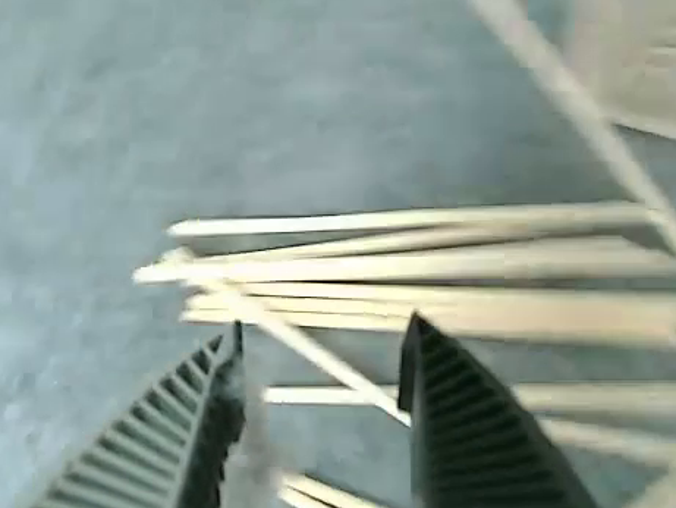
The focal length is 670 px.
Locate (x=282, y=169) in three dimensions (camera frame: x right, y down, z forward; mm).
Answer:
(-21, -32, 250)

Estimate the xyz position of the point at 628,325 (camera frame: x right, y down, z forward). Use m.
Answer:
(0.108, 0.027, 0.256)

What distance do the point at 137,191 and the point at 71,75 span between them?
0.051 m

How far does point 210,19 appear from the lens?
0.250 meters

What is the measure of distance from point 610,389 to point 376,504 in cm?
9.8

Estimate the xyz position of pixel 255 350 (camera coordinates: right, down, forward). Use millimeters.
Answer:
(-31, 36, 251)

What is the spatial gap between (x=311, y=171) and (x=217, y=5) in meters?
0.072

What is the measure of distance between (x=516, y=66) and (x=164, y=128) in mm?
134

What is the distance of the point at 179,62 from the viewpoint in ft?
0.819

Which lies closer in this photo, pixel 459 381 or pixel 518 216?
pixel 459 381

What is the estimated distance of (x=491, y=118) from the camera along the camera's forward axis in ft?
0.834

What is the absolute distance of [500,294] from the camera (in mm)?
254

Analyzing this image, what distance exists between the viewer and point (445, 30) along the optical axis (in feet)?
0.836

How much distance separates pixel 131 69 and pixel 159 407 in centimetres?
18.1

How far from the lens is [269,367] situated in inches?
9.92

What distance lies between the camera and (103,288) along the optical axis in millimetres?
249

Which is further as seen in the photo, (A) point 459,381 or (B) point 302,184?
(B) point 302,184

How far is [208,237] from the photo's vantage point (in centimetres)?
24.9

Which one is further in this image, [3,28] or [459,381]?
[3,28]

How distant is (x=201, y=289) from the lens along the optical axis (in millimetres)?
250

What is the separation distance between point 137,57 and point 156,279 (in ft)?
0.276
